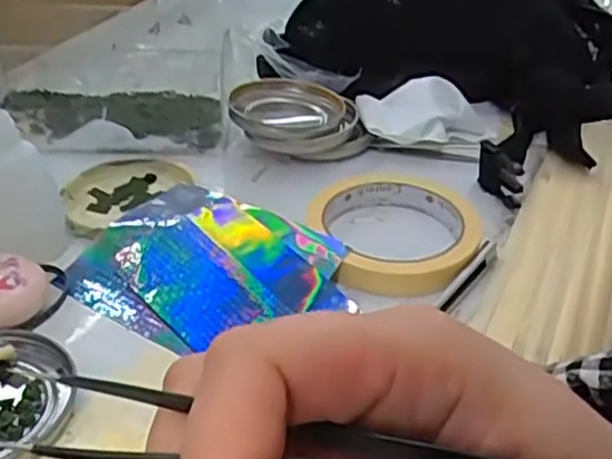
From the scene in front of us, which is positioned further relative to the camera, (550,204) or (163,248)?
(550,204)

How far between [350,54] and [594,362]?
492 millimetres

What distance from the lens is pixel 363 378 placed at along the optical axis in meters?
0.137

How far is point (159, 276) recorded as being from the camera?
0.386 meters

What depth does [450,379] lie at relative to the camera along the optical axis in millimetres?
144

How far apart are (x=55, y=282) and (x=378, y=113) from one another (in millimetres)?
243

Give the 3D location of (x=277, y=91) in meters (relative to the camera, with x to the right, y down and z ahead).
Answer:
(-0.021, -0.100, 0.535)

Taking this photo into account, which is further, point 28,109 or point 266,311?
point 28,109

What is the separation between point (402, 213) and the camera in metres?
0.452

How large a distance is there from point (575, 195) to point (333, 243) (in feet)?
0.529

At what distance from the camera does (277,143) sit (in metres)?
0.489

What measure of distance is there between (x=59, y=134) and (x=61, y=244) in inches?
5.36

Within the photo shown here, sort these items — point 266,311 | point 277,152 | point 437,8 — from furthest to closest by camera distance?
point 437,8 → point 277,152 → point 266,311

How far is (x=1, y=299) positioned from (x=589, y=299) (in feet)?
0.937

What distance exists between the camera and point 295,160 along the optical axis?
49.8 centimetres

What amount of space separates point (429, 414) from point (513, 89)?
0.444 metres

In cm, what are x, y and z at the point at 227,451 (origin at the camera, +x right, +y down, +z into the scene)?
(-1.3, 3.7, 12.3)

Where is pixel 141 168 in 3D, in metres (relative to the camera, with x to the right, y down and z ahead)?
(-0.106, -0.039, 0.474)

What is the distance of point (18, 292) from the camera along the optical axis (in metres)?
0.348

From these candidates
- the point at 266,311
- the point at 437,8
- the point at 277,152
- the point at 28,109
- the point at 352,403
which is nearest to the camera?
the point at 352,403

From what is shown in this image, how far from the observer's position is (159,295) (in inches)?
14.81

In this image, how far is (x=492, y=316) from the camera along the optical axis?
0.363m

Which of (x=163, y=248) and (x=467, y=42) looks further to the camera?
(x=467, y=42)
